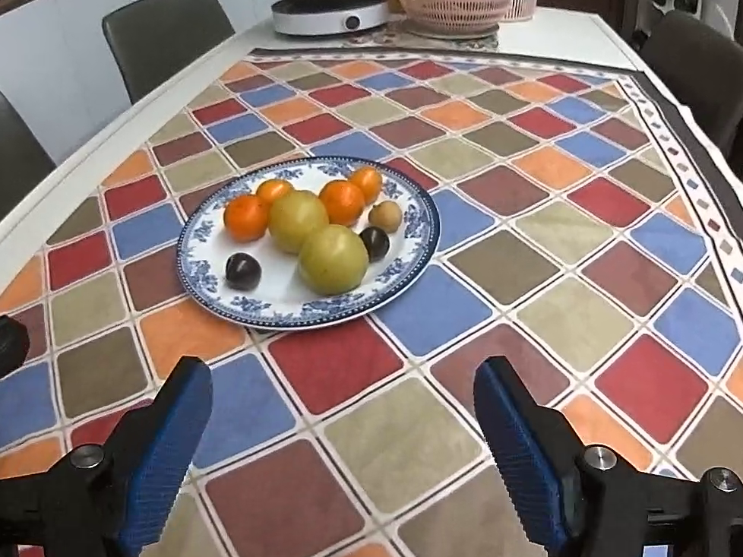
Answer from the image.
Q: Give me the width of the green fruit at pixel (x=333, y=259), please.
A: 0.048 m.
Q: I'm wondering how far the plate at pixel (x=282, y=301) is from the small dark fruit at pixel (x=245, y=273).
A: 0.034 m.
